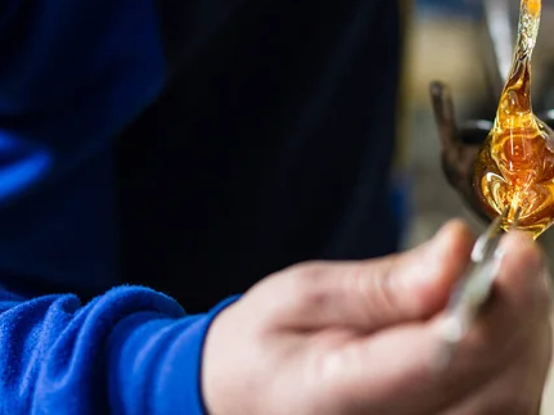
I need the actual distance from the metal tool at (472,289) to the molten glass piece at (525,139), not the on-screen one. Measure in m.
About 0.174 m.

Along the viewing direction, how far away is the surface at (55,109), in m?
Approximately 0.692 m.

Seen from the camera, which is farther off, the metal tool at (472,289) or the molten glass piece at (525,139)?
The molten glass piece lies farther out.

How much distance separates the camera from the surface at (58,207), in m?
Depth: 0.730 m.

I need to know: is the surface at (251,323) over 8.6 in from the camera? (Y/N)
Y

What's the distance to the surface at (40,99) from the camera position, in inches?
Looks like 26.8 in.

